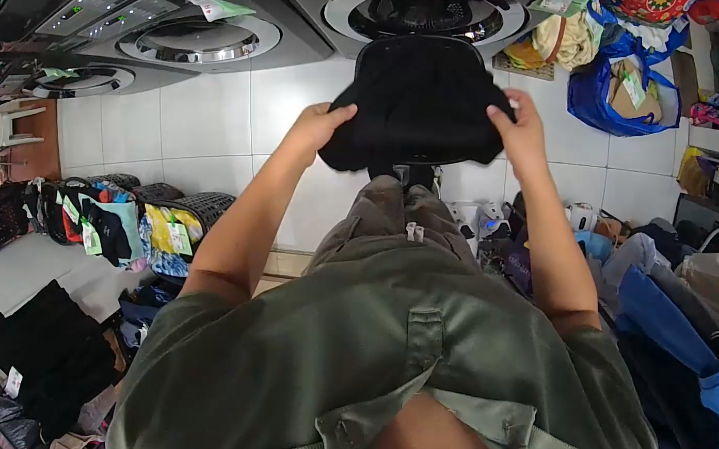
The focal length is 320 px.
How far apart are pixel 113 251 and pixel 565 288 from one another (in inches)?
58.89

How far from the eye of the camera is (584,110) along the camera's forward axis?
1064 millimetres

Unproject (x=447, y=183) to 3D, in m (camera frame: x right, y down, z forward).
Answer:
(0.384, -0.175, 1.337)

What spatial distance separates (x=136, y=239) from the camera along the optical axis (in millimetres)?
1113

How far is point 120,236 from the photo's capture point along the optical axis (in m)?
1.044

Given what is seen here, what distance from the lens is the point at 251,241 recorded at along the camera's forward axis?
1.169ft

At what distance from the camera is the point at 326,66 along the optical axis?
46.45 inches

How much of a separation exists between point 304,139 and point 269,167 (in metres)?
0.057

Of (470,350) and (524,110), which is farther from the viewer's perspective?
(524,110)

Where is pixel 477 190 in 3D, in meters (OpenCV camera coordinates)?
(0.526, -0.146, 1.349)

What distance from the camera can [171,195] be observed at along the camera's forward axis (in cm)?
136.1

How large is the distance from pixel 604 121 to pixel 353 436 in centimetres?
139.0

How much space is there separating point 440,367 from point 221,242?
266 mm

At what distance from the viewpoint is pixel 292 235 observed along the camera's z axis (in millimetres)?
1498

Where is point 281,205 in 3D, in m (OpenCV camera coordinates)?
(-0.097, -0.023, 0.390)

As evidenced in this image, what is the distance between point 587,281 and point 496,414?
255mm

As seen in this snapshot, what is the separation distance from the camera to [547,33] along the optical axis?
2.357ft

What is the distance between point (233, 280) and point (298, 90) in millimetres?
1089

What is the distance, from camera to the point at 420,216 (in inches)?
40.57
